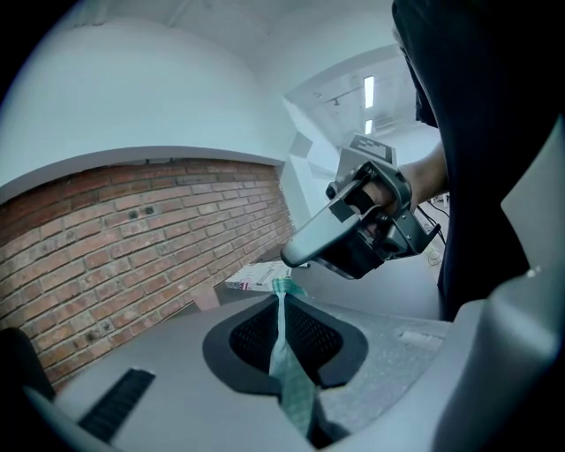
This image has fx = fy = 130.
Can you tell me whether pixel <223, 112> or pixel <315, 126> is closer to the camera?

Pixel <223, 112> is closest.

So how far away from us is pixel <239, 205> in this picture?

0.845 meters, roughly.

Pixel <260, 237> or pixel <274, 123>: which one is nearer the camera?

Pixel <260, 237> is the nearer one.

